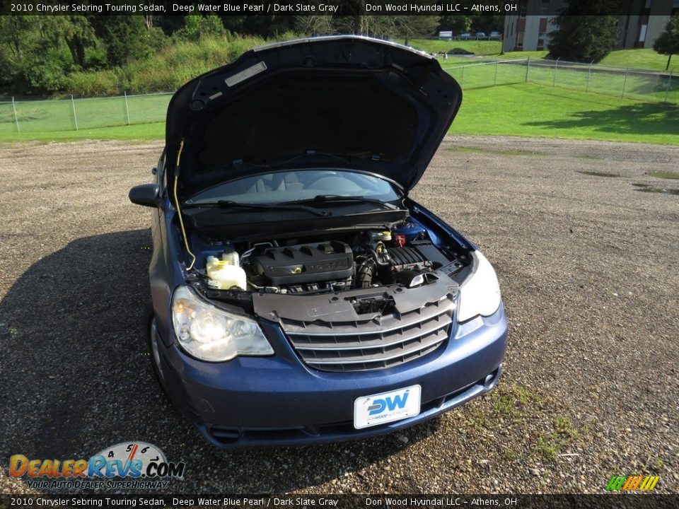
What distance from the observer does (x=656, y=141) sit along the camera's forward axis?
16.1 metres

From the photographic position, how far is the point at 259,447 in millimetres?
2283

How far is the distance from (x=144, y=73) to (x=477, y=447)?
118ft

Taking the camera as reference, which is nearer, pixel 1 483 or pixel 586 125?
pixel 1 483

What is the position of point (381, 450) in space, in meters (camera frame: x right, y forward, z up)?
(0.21, 2.38, -1.00)

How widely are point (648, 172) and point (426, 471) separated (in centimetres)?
1077

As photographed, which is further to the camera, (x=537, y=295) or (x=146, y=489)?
(x=537, y=295)

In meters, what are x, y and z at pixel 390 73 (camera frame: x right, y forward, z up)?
(0.32, 2.87, 1.12)

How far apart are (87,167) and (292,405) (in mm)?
10517

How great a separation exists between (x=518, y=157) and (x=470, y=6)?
7028 cm

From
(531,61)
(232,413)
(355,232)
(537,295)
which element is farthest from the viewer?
(531,61)

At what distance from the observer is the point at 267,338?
2.06 metres

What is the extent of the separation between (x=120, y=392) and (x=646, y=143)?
17.4m

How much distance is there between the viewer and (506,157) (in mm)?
12023

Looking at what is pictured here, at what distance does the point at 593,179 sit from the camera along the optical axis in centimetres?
947

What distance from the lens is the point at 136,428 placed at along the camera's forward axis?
2.47m

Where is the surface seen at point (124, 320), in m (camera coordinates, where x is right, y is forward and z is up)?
(-1.67, 3.61, -0.51)

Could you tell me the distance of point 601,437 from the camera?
98.0 inches

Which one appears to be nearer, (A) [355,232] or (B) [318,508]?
(B) [318,508]

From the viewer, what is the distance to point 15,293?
163 inches

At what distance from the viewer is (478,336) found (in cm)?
230

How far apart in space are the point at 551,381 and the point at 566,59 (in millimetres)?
48146

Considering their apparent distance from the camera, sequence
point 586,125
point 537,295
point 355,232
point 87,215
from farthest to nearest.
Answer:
point 586,125
point 87,215
point 537,295
point 355,232
